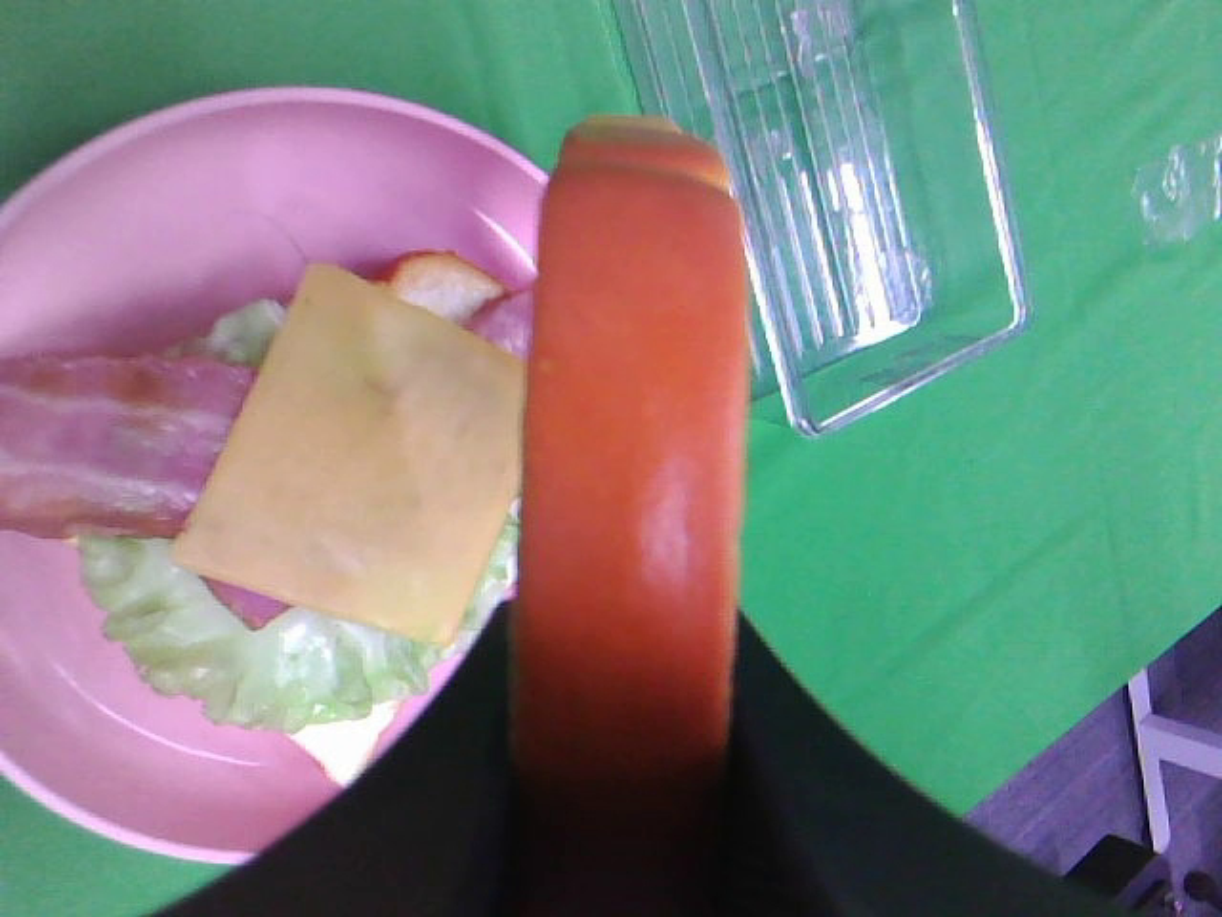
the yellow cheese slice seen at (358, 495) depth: 25.1 centimetres
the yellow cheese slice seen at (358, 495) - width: 7.8 centimetres
